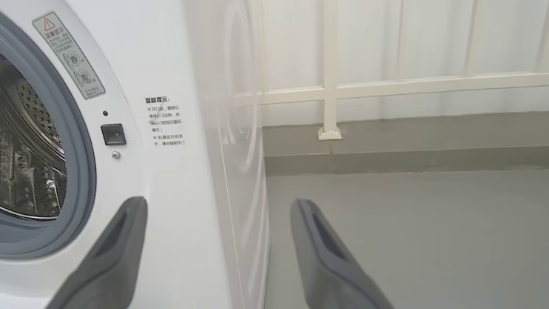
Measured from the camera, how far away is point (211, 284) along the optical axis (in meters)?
0.39

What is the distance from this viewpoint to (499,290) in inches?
29.55

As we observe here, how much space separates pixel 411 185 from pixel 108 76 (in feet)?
3.24

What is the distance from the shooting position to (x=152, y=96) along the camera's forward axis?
30.3 cm

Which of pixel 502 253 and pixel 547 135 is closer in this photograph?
pixel 502 253

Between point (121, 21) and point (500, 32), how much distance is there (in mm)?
1199

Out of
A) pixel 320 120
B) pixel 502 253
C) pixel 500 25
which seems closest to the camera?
pixel 502 253

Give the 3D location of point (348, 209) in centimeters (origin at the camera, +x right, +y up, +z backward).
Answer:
(19.5, -14.9, -103.0)

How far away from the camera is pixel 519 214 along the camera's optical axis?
96.5 centimetres

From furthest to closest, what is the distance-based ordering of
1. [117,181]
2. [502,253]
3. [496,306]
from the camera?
[502,253] > [496,306] > [117,181]

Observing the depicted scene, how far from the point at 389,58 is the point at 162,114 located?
1.08m

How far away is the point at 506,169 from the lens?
1162 mm

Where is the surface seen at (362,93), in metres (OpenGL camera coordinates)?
(0.277, 0.195, -1.265)

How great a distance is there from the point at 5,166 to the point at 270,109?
0.90m

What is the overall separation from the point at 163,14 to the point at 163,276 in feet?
0.90

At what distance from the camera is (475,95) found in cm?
136.0

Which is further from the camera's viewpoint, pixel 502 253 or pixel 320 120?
pixel 320 120

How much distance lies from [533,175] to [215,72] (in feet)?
3.59

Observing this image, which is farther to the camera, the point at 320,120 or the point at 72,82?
the point at 320,120

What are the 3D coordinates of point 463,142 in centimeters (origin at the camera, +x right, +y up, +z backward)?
(55.1, 3.2, -119.2)

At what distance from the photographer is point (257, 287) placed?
2.066 ft

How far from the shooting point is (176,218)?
355 mm

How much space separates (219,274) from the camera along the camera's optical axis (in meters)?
0.38
